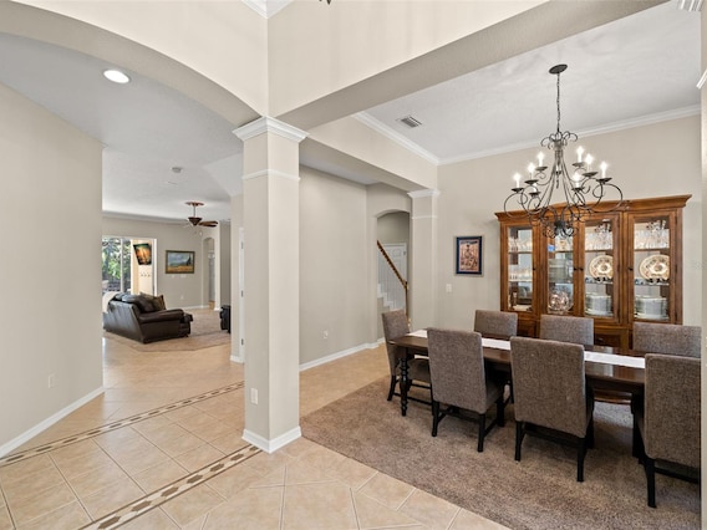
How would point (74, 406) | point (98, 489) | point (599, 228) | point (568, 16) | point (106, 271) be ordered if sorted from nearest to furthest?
point (568, 16) < point (98, 489) < point (74, 406) < point (599, 228) < point (106, 271)

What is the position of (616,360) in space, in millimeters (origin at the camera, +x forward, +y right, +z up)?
(2800, 2036, -741)

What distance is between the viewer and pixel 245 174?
9.29 feet

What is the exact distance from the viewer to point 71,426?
303 centimetres

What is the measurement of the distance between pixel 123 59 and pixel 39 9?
45 centimetres

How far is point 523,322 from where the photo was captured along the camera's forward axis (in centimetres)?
429

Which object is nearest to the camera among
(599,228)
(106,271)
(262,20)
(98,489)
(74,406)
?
(98,489)

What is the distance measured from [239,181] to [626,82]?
4.31 meters

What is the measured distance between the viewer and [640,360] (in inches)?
110

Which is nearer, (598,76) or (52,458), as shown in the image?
(52,458)

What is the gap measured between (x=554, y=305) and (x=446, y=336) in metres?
2.09

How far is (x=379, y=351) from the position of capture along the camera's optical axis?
19.1ft

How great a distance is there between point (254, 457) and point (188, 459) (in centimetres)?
48

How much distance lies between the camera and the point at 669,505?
2.17 metres

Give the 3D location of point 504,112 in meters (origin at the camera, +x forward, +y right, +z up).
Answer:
(3.68, 1.56, 1.58)

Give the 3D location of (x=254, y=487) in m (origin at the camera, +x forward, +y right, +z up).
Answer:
(2.25, -0.66, -1.46)

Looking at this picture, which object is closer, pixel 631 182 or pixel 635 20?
pixel 635 20

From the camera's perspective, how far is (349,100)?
2.45 meters

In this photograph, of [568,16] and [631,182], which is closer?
[568,16]

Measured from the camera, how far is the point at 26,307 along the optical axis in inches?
111

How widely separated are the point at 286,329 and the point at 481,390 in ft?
5.20

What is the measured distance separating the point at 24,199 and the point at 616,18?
13.8 ft

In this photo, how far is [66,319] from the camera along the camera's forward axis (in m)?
3.29
